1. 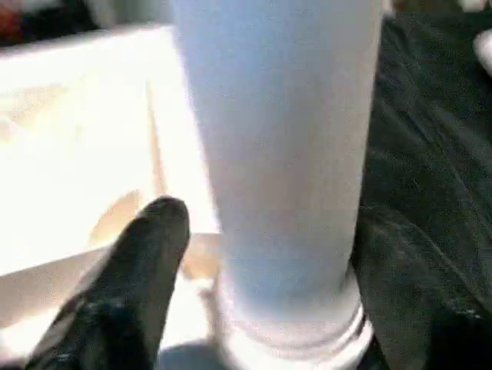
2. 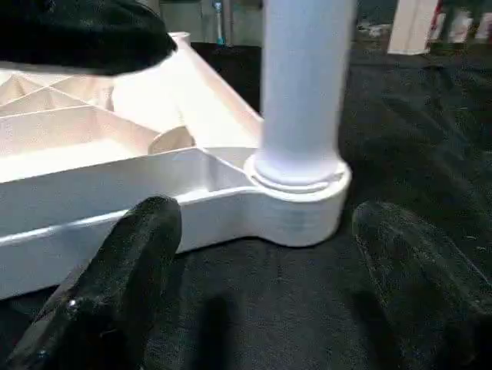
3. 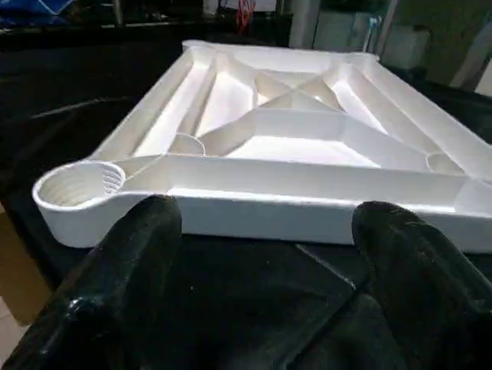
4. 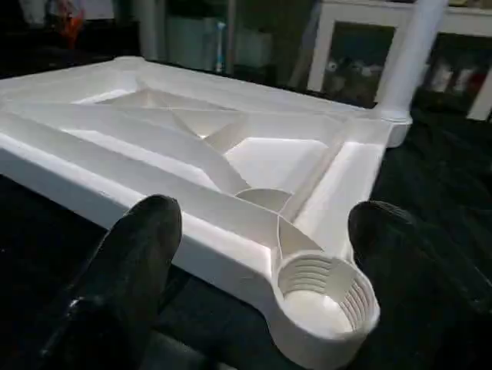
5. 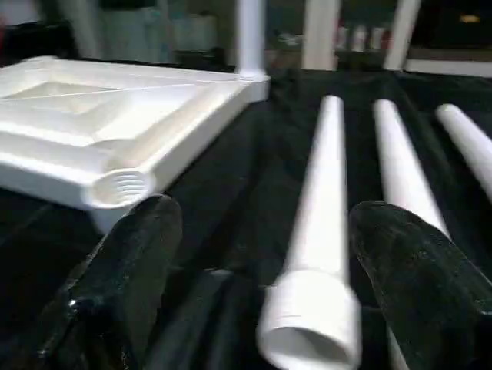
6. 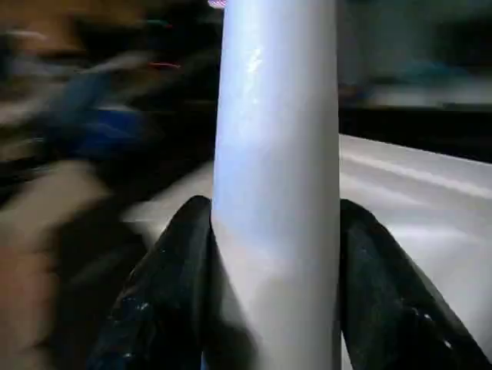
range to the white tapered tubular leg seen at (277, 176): 81 mm.
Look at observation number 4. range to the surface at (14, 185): 244 mm.
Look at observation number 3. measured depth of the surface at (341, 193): 216 mm.
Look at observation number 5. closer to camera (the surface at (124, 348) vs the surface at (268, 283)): The surface at (124, 348).
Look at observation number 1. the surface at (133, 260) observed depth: 70 mm.
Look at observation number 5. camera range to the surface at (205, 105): 398 mm.
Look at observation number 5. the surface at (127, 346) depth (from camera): 65 mm.
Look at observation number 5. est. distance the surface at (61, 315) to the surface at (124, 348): 15 mm.
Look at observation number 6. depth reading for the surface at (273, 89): 85 mm.
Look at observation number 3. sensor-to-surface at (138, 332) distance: 65 mm.
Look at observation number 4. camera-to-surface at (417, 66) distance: 371 mm.
